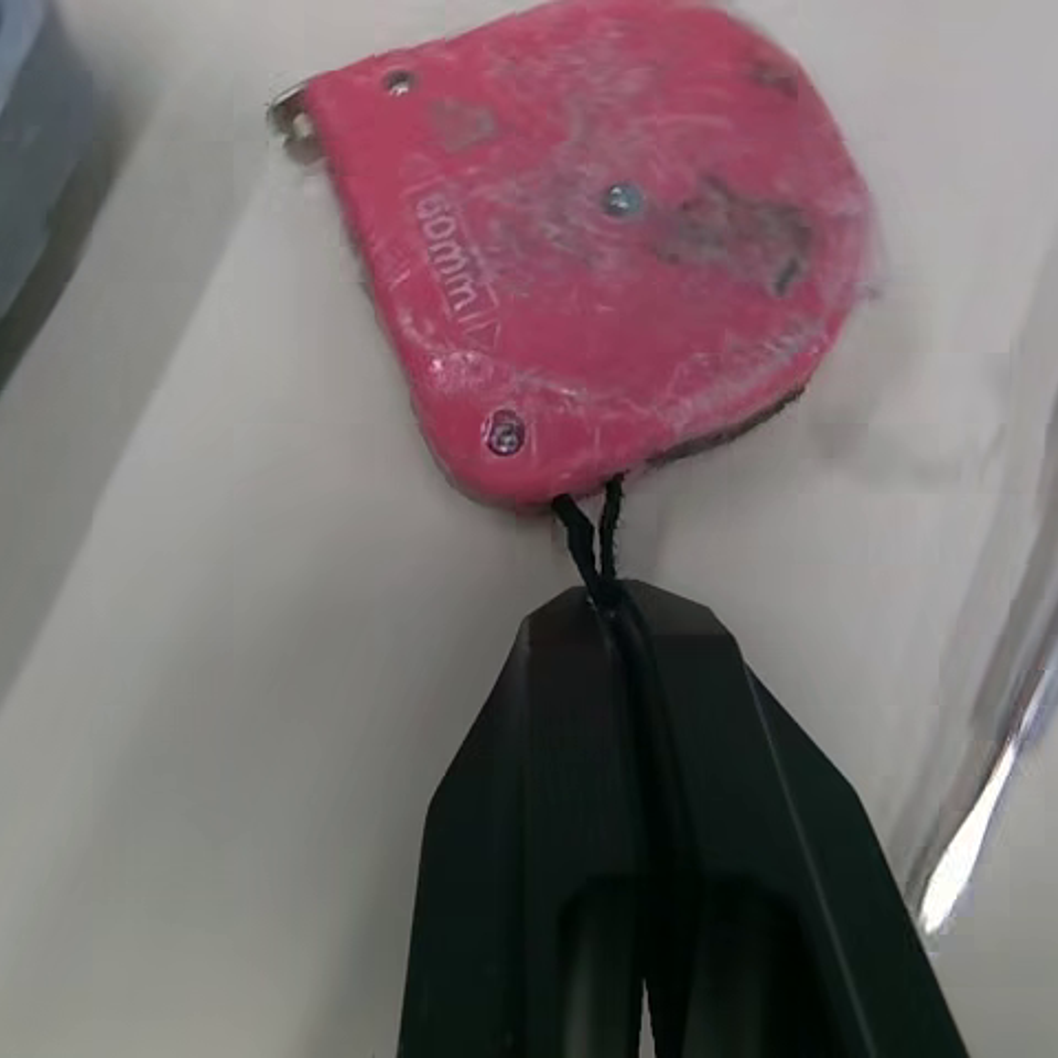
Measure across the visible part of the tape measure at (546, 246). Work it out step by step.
Real span ≈ 5.9 cm
Endpoints: (379, 325), (830, 112)
Span in pixels = √((830 − 379)² + (325 − 112)²) = 499 px
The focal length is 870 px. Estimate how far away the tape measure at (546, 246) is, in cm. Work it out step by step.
Depth = focal length × real span / span in pixels = 870 × 5.9 / 499 = 10.3 cm
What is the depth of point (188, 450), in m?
0.108
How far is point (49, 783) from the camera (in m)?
0.099
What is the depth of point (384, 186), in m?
0.101
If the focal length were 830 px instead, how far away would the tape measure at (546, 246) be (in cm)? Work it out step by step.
Depth = focal length × real span / span in pixels = 830 × 5.9 / 499 = 9.8 cm
